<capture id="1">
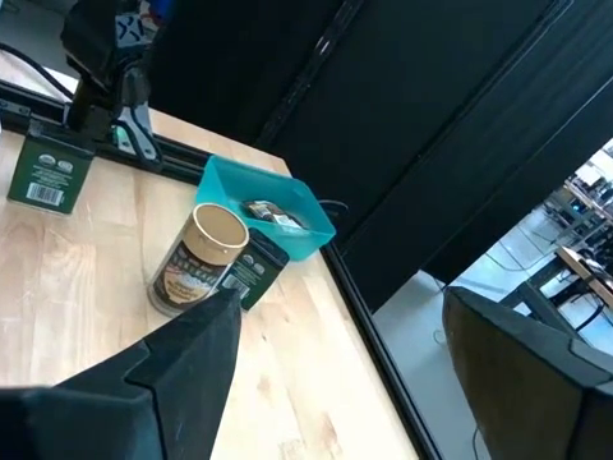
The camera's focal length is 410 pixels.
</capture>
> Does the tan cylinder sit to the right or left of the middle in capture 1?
left
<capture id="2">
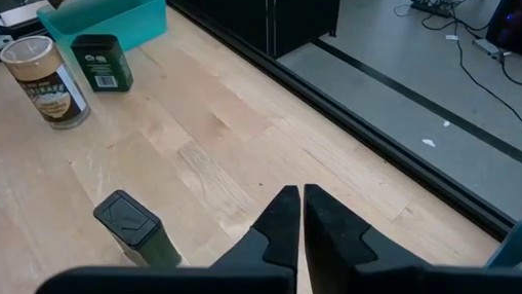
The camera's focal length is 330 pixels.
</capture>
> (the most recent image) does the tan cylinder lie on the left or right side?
left
